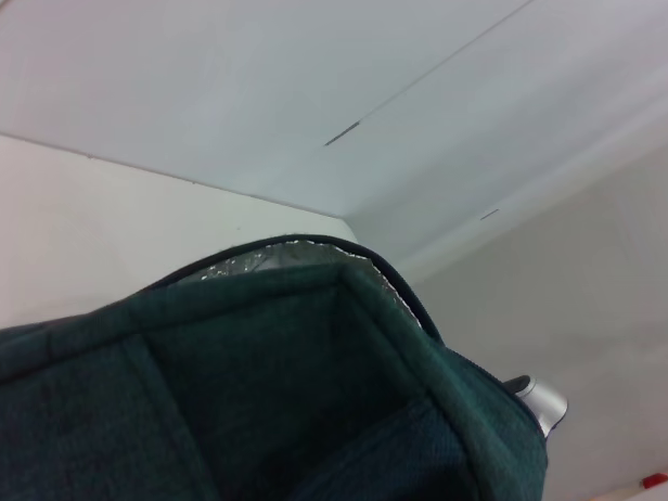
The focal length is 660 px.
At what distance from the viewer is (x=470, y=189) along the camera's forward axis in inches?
41.96

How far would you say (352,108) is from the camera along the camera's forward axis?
2.050 feet

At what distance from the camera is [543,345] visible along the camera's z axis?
4.781ft

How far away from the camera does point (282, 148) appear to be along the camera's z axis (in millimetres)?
642

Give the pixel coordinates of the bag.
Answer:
(262, 399)

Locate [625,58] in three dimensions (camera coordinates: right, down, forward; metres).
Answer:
(0.350, -0.232, 0.805)

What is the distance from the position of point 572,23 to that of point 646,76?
316mm

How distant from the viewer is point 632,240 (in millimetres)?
1392

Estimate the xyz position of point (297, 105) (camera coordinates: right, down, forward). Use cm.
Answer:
(-3.2, -12.6, 57.6)

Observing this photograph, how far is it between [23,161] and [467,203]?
2.671ft

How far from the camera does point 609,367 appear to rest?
4.640 feet

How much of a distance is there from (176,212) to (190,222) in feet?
0.058

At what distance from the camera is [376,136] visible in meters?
0.712

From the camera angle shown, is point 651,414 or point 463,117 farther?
point 651,414

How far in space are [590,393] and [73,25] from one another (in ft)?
4.362

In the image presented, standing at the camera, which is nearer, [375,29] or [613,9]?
[375,29]

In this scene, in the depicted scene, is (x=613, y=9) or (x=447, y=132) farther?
(x=447, y=132)

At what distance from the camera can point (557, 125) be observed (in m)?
0.941
